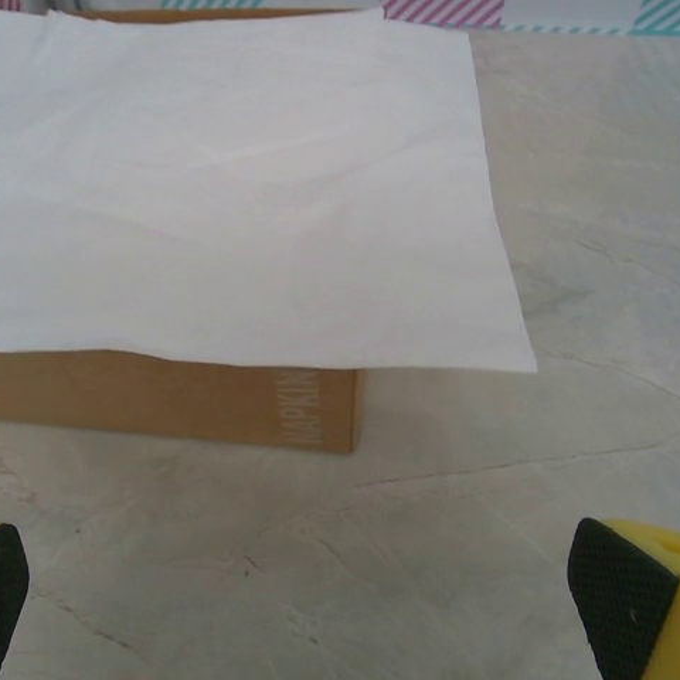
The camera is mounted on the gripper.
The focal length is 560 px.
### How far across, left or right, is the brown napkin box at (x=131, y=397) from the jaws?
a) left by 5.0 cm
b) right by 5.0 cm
a

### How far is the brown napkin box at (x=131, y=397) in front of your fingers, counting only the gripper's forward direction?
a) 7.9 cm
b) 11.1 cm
a

